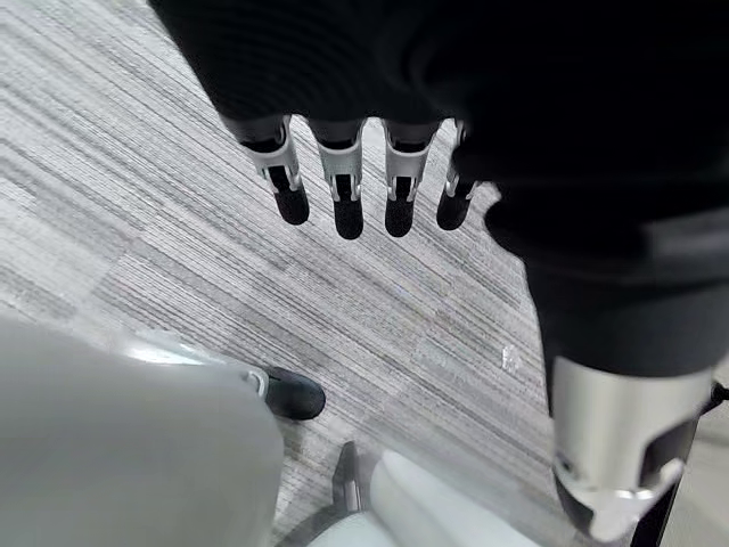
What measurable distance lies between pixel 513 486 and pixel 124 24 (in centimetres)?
95.6

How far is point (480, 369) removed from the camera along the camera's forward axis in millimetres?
610

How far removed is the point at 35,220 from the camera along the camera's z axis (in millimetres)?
496

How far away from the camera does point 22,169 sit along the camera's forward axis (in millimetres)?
496

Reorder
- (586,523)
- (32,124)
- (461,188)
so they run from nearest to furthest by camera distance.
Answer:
1. (586,523)
2. (461,188)
3. (32,124)

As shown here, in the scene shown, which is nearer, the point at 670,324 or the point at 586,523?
the point at 670,324

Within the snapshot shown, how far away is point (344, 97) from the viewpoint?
0.234 feet

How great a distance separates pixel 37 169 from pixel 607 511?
2.319ft

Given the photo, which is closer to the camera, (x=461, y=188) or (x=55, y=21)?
(x=461, y=188)

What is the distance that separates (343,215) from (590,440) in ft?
0.491

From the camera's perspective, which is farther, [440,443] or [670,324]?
[440,443]

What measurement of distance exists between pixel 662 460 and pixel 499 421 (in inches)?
23.75

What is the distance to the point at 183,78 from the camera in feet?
1.765

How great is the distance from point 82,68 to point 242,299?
0.402 metres

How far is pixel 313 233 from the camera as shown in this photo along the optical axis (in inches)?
22.10

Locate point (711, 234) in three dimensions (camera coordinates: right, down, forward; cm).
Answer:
(4.3, -0.8, 4.5)

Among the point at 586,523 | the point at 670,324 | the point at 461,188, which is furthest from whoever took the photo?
the point at 461,188

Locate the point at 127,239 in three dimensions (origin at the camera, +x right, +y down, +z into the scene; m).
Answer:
(-0.353, -0.078, 0.515)

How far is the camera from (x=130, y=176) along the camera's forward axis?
1.702 feet

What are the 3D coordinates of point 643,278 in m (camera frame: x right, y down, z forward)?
(0.037, -0.002, 0.049)

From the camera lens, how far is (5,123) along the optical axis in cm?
49.3

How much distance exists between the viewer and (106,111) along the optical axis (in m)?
0.517

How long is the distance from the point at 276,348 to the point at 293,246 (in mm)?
159
